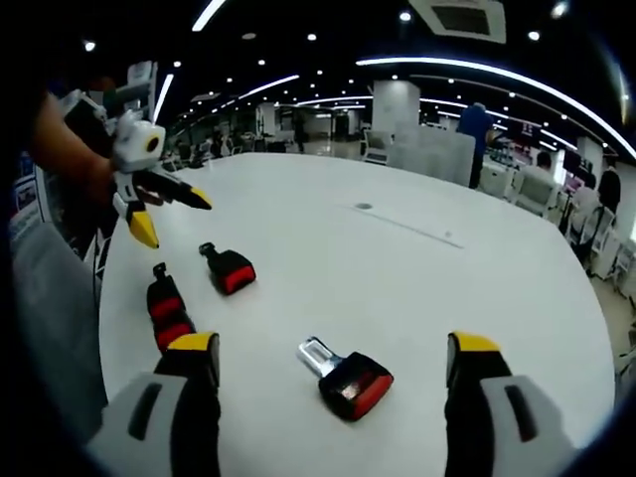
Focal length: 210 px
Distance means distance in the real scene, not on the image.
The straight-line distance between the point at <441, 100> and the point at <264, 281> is 6.017m.
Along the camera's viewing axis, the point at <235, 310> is 0.221m out.
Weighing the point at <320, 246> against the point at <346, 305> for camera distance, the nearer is the point at <346, 305>.
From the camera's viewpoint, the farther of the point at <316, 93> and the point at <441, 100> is the point at <316, 93>.
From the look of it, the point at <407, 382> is 0.148m from the camera.
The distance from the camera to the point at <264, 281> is 0.268m.
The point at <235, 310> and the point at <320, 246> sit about 0.173m from each other.
